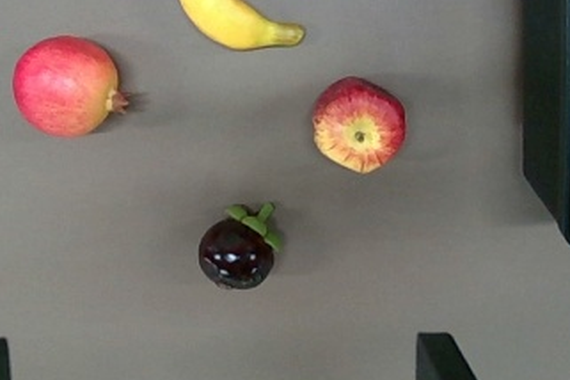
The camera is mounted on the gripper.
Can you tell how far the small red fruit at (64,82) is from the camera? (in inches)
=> About 20.1 in.
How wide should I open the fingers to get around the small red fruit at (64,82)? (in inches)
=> Close to 3.1 in.
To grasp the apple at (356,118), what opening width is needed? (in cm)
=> About 7.1 cm.
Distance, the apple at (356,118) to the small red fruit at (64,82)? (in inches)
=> They're about 8.5 in apart.
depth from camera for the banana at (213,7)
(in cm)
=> It's about 53.1 cm away.
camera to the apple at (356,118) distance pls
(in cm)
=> Maybe 50.5 cm.
